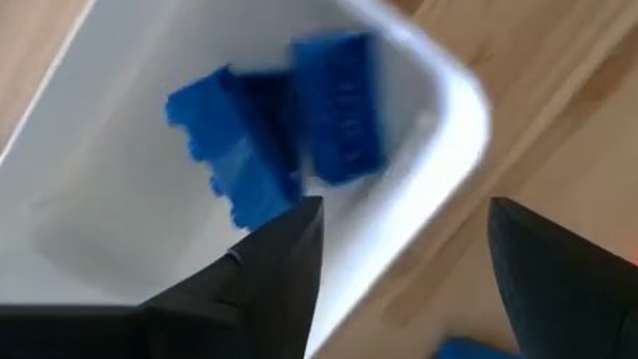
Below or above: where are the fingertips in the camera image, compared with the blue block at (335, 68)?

Below

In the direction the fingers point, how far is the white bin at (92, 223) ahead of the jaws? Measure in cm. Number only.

10.9

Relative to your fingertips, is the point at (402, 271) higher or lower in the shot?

Lower

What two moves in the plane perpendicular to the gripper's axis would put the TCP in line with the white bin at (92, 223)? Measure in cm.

15.7 to the left / 6.5 down

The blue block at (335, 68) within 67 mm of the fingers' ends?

No

